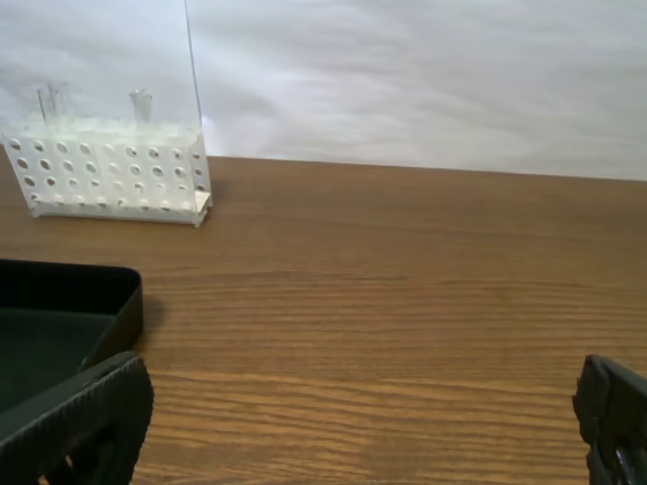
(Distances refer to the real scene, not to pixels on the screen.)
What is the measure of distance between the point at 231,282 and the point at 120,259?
0.368 ft

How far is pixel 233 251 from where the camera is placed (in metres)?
0.44

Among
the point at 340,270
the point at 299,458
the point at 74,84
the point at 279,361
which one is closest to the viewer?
the point at 299,458

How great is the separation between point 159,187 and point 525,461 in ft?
1.31

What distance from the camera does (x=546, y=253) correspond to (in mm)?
444

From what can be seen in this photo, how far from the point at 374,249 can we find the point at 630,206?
0.36 metres

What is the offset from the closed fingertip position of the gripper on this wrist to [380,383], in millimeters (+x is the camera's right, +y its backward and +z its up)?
(31, -207, -67)

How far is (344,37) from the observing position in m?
0.54

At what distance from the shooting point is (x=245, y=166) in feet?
2.01

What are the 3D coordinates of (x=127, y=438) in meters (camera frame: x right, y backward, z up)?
(-0.040, -0.094, -0.040)

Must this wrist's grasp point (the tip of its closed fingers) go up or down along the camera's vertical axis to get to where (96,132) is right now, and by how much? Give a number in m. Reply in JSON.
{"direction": "up", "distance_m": 0.138}

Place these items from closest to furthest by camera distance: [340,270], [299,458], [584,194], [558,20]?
[299,458] → [340,270] → [558,20] → [584,194]

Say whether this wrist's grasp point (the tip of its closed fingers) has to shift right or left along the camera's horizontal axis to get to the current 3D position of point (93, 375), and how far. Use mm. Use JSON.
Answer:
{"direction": "left", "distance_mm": 53}

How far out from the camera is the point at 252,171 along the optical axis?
1.973 ft

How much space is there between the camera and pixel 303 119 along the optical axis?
23.77 inches

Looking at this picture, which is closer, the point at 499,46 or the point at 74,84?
the point at 499,46

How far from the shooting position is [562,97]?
556 mm

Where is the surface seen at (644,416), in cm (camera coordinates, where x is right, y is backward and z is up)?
(5.5, -7.0, -3.0)

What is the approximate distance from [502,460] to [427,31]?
47.8 centimetres

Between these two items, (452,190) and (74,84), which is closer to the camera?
(452,190)

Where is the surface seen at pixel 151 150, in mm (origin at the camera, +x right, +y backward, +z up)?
(-163, -438, 88)

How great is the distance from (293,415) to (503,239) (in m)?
0.30

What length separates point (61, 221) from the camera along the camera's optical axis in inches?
19.08

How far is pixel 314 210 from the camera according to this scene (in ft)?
1.69

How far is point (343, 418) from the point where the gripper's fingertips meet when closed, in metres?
0.20

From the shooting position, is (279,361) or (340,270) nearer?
(279,361)

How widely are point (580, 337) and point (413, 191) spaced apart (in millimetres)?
277
